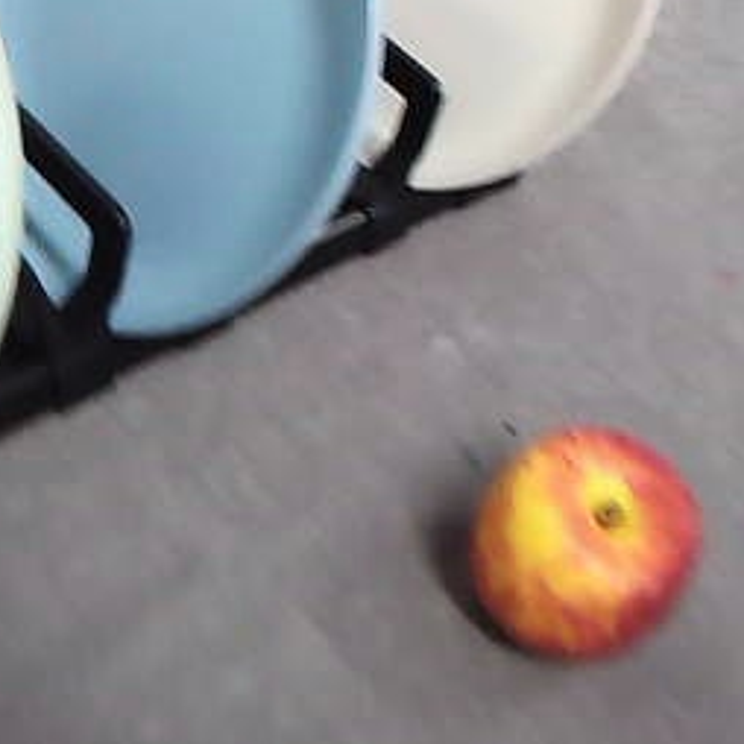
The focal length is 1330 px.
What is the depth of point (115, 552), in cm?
44.5
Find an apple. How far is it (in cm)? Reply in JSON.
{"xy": [587, 537], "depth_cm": 41.8}
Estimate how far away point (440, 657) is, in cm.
44.4
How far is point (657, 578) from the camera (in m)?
0.42
